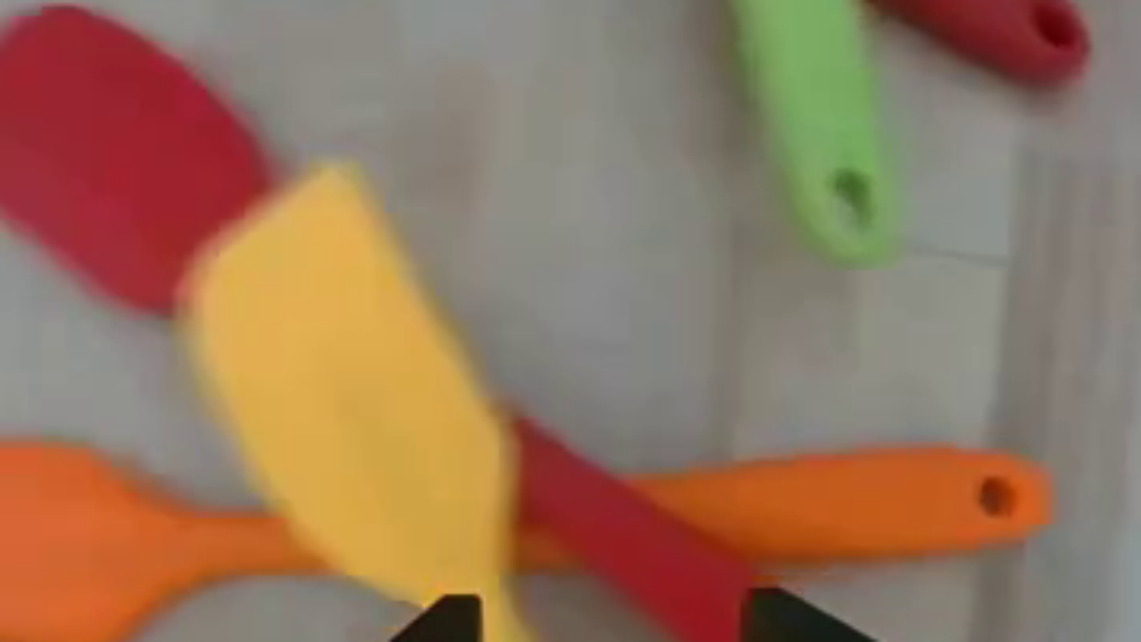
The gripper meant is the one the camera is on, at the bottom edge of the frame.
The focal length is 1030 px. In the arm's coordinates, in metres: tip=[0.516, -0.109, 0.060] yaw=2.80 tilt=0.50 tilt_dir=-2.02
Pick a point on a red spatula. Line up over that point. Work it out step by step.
Red spatula: at (77, 131)
Where the gripper would land: (553, 618)
Offset right in the picture ~ -0.077 m
Offset up in the picture ~ 0.078 m
Picture right, in the arm's axes = (cos(yaw), sin(yaw)) = (cos(2.80), sin(2.80)) = (-0.942, 0.335)
Picture up, in the arm's axes = (-sin(yaw), cos(yaw)) = (-0.335, -0.942)
Move = offset right * picture right + offset up * picture up = -0.077 * (-0.942, 0.335) + 0.078 * (-0.335, -0.942) = (0.046, -0.099) m
Goal = tip + move = (0.516, -0.109) + (0.046, -0.099) = (0.562, -0.208) m
Distance to move = sqrt(0.046**2 + (-0.099)**2) = 0.109 m
Already lined up (within 0.02 m)? 0.109 >= 0.02, so no
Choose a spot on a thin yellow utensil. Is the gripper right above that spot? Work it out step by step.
Thin yellow utensil: at (360, 417)
Where the gripper would land: (553, 618)
Offset right in the picture ~ -0.030 m
Offset up in the picture ~ 0.030 m
Picture right, in the arm's axes = (cos(yaw), sin(yaw)) = (cos(2.80), sin(2.80)) = (-0.942, 0.335)
Picture up, in the arm's axes = (-sin(yaw), cos(yaw)) = (-0.335, -0.942)
Move = offset right * picture right + offset up * picture up = -0.030 * (-0.942, 0.335) + 0.030 * (-0.335, -0.942) = (0.018, -0.038) m
Goal = tip + move = (0.516, -0.109) + (0.018, -0.038) = (0.534, -0.147) m
Distance to move = sqrt(0.018**2 + (-0.038)**2) = 0.042 m
Lined up (within 0.02 m)? 0.042 >= 0.02, so no
